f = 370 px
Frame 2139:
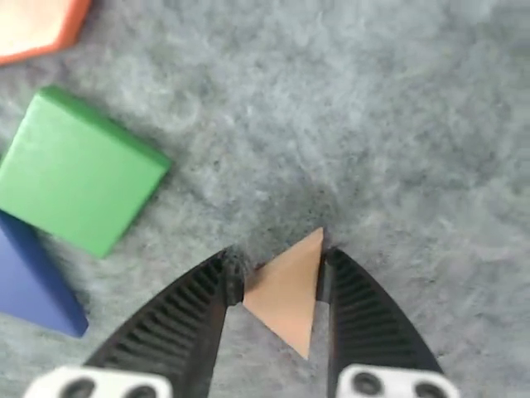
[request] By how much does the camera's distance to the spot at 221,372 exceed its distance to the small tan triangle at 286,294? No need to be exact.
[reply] Approximately 23 mm
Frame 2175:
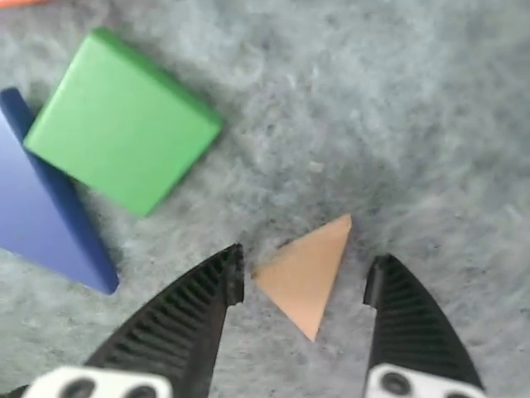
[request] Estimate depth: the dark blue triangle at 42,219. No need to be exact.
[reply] Approximately 109 mm
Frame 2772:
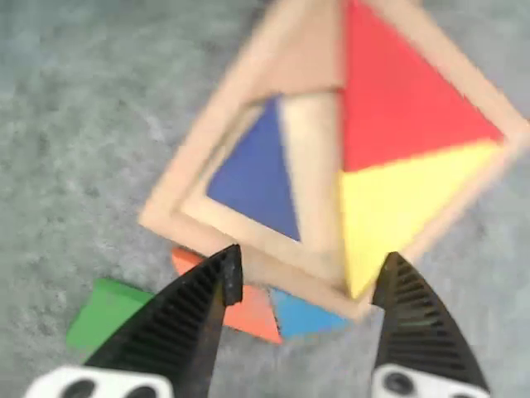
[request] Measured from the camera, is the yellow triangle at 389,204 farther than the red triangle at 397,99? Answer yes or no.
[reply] Yes
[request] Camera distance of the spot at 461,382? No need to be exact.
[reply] Approximately 75 mm
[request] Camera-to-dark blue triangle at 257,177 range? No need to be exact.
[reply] Approximately 154 mm
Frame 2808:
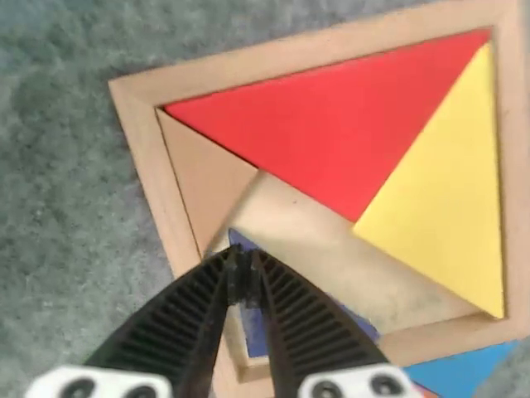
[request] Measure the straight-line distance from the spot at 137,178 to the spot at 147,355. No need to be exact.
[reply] Approximately 61 mm
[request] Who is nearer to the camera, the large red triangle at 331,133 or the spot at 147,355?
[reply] The spot at 147,355
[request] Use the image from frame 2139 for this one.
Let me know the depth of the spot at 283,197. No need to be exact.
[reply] Approximately 113 mm
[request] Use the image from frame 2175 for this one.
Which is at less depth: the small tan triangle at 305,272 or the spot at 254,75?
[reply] The spot at 254,75
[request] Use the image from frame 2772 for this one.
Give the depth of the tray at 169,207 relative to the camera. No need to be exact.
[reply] Approximately 147 mm
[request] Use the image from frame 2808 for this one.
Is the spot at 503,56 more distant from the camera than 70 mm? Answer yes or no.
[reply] Yes
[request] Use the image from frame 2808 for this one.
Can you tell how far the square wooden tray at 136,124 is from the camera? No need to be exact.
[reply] Approximately 111 mm
